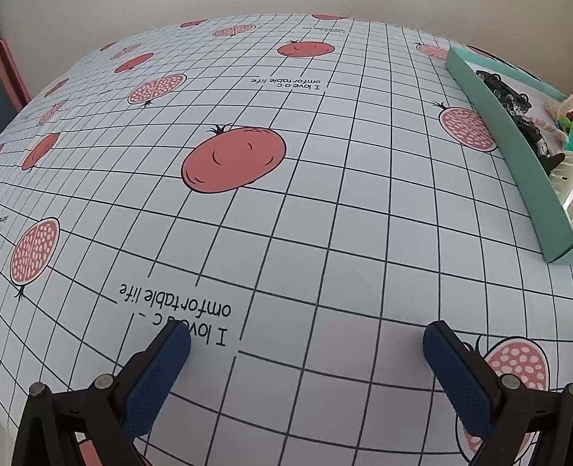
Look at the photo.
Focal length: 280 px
Give me the range from the camera to the spot at pixel (x=310, y=436). In millimeters, please. Return JSON.
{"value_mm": 88}
I need to know if the spot at pixel (x=146, y=136) is closer than 380 millimeters to the camera. Return JSON.
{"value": true}
Give me the range from the camera to the spot at pixel (x=185, y=269). In millimeters, please. Return JSON.
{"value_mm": 133}
I'm wondering how far the spot at pixel (x=146, y=136) is from the spot at pixel (x=310, y=436). In millimeters, please. Return JSON.
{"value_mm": 237}
